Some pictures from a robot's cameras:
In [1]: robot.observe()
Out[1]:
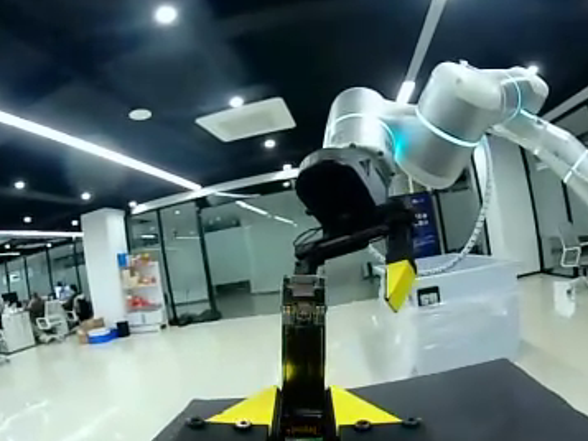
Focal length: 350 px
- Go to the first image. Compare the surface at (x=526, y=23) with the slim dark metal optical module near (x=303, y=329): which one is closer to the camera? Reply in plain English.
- The slim dark metal optical module near (x=303, y=329) is the nearer one.
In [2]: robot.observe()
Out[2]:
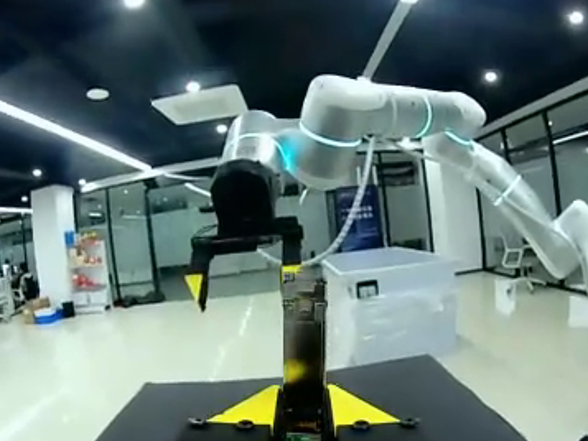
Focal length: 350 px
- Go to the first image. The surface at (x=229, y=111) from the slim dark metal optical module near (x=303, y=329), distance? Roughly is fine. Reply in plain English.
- It comes to 3.7 m.
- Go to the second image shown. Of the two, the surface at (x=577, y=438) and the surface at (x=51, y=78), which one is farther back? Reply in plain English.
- The surface at (x=51, y=78), I'd say.
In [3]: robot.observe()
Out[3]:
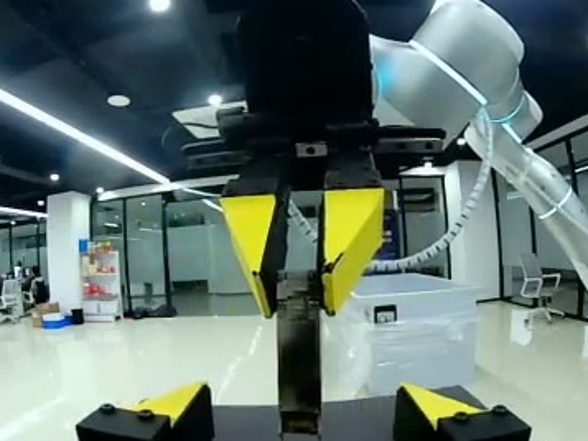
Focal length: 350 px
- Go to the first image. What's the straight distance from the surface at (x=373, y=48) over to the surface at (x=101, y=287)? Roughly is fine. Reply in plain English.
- It comes to 5.7 m.
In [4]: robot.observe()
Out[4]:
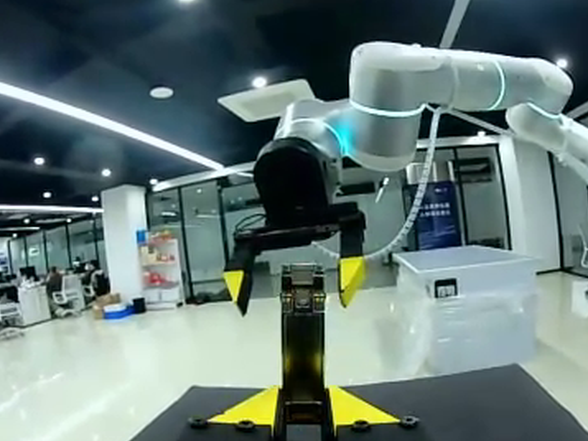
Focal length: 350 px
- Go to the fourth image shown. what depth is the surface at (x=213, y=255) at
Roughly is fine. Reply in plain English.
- About 6.0 m from the camera.
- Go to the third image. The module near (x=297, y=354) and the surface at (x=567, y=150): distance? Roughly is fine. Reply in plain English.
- 5.0 m or so.
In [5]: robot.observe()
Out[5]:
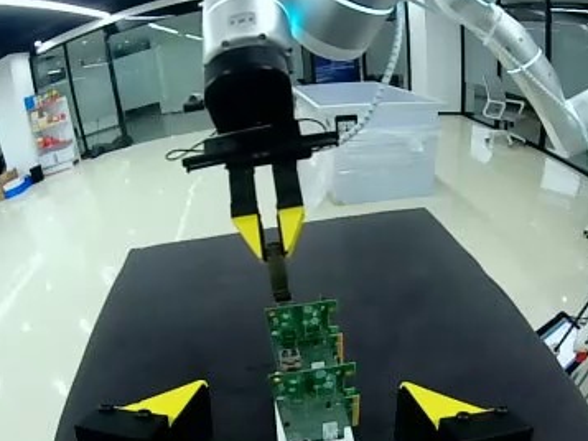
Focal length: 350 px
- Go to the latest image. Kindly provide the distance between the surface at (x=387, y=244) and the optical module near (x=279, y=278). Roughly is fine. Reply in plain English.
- About 0.4 m apart.
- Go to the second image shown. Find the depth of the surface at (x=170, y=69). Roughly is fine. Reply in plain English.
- The camera is 3.0 m from the surface at (x=170, y=69).
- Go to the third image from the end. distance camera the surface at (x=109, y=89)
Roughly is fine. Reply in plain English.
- Maybe 2.9 m.
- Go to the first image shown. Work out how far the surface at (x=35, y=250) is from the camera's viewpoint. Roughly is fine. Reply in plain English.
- About 5.7 m from the camera.
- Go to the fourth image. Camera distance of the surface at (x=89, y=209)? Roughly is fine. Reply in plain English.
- That's 5.8 m.
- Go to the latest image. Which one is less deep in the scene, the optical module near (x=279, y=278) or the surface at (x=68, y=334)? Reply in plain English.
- The optical module near (x=279, y=278), it seems.
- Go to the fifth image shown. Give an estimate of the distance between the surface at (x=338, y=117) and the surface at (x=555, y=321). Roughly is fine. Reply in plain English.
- Around 1.9 m, point to point.
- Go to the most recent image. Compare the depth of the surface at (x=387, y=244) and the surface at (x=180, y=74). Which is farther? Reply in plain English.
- The surface at (x=180, y=74) is the farther one.
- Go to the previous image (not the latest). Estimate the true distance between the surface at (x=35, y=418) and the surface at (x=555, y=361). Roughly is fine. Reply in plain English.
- About 4.0 m, straight-line.
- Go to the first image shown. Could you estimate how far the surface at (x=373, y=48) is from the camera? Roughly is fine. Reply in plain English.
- It's 2.8 m away.
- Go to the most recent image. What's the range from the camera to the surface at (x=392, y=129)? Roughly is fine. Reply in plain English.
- 2.4 m.
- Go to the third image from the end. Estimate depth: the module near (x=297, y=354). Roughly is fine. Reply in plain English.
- It's 0.1 m away.
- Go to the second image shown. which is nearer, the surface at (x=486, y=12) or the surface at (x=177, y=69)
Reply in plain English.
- I'd say the surface at (x=486, y=12).
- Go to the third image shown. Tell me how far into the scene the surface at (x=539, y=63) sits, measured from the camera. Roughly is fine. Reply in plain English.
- Estimated at 2.4 m.
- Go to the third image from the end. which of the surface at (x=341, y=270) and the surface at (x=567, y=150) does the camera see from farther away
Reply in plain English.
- The surface at (x=567, y=150), it's more distant.
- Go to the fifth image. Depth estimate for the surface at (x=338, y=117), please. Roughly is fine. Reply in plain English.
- Estimated at 2.4 m.
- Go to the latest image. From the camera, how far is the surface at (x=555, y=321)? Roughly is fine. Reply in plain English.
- Approximately 0.8 m.
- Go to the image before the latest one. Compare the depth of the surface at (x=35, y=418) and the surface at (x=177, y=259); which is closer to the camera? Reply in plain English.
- I'd say the surface at (x=35, y=418).
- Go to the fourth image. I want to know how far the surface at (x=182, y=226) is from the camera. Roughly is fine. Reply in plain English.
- 6.1 m from the camera.
